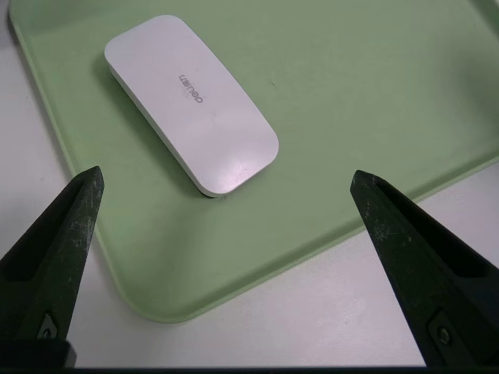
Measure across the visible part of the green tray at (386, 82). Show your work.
Actual size ≈ 31.6 cm
Edges: (67, 161), (494, 161)
Size in the image = 494 - 67 = 427 px
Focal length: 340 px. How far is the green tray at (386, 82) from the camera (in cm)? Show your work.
Distance from the camera = focal length · actual size / size in the image = 340 · 31.6 / 427 = 25.2 cm
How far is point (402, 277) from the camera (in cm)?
9.2
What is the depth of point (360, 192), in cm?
11.6
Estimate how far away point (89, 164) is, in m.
0.22
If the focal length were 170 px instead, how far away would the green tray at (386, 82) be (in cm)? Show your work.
Distance from the camera = focal length · actual size / size in the image = 170 · 31.6 / 427 = 12.6 cm
